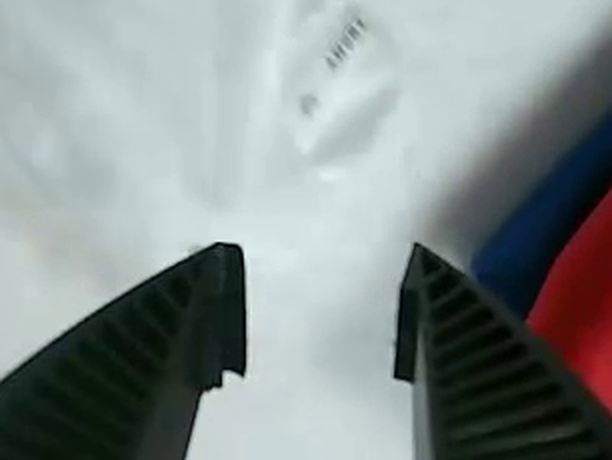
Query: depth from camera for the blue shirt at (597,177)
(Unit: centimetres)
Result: It's roughly 25.4 cm from the lens.
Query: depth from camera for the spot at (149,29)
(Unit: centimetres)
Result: It's roughly 23.7 cm from the lens.
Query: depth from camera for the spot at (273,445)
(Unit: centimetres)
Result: It's roughly 25.8 cm from the lens.
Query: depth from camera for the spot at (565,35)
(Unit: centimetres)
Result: It's roughly 26.1 cm from the lens.
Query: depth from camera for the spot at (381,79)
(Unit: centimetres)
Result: It's roughly 25.2 cm from the lens.
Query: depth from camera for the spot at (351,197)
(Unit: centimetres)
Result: It's roughly 25.4 cm from the lens.
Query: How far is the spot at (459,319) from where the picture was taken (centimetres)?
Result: It's 11.5 cm away.
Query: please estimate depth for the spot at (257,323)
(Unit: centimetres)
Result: Close to 25.3 cm.
